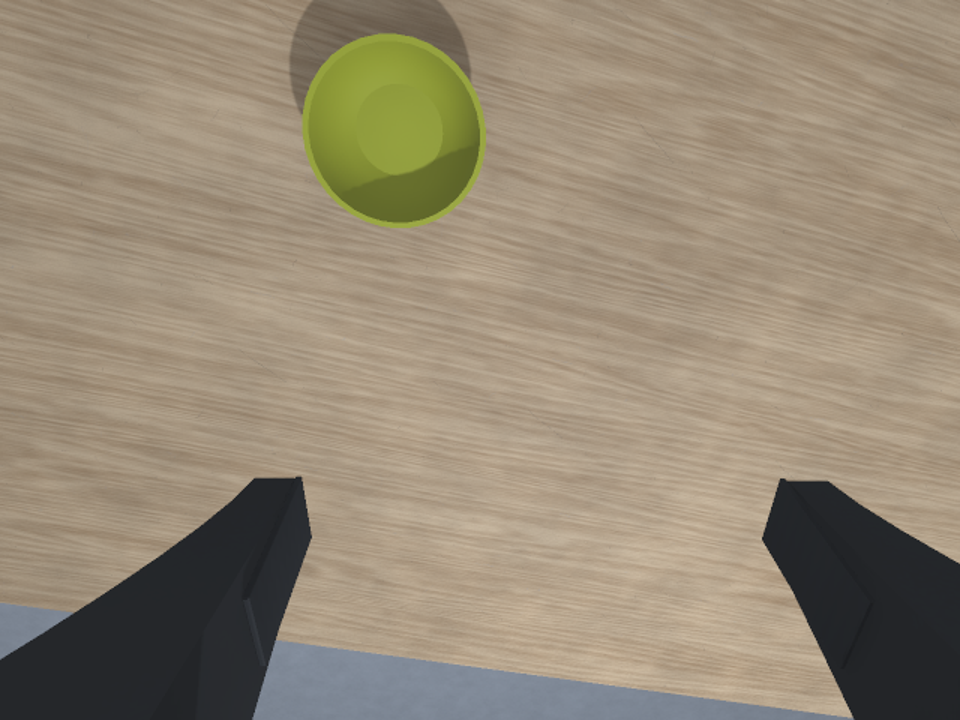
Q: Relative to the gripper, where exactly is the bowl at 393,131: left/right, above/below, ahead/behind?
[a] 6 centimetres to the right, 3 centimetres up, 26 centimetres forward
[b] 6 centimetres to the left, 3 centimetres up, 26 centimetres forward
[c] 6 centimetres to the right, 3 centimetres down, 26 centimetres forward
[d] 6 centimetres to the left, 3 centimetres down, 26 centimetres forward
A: b
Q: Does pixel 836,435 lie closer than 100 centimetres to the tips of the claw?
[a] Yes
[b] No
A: a
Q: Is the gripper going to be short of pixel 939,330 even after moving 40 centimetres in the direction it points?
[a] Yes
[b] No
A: b
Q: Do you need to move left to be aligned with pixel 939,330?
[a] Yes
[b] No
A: b
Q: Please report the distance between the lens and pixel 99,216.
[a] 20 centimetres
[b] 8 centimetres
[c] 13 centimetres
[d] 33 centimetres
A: d
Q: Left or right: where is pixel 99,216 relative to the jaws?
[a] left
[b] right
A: a
